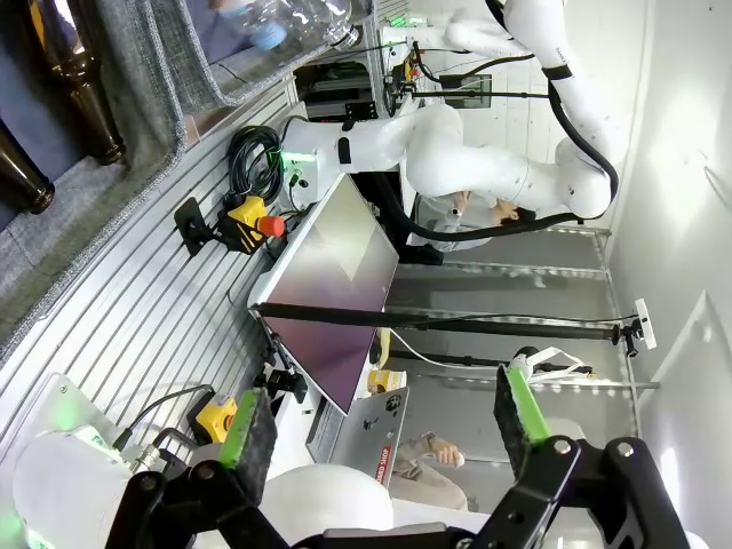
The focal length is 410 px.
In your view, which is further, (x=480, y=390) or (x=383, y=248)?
(x=480, y=390)

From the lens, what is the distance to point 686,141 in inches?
79.02

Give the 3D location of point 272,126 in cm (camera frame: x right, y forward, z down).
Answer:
(-20.5, 84.9, -33.8)

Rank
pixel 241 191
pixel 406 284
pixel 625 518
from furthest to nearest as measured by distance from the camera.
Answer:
pixel 406 284 > pixel 241 191 > pixel 625 518

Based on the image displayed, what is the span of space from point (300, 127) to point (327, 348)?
1.637 feet

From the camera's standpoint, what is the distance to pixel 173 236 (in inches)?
23.27

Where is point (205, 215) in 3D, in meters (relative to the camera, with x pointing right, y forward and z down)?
(-0.274, 0.663, -0.111)

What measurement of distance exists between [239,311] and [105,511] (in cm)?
52.3

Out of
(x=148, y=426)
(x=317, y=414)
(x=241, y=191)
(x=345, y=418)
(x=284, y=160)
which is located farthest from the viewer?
(x=345, y=418)

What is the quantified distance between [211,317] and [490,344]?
265.1cm

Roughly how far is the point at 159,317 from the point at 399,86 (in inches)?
72.35

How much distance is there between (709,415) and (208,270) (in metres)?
2.546

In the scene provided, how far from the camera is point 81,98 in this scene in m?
0.229

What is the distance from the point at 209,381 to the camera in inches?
27.54

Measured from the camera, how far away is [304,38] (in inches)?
18.11

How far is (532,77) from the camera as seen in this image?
2.852 m

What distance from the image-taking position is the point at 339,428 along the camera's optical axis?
1071 mm

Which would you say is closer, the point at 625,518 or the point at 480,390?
the point at 625,518

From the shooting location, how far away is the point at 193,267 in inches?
25.57

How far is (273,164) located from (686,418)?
2667mm

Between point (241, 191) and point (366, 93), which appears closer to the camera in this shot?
point (241, 191)

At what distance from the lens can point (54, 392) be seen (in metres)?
0.370

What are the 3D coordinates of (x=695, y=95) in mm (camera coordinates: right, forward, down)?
(2043, 1789, -1151)
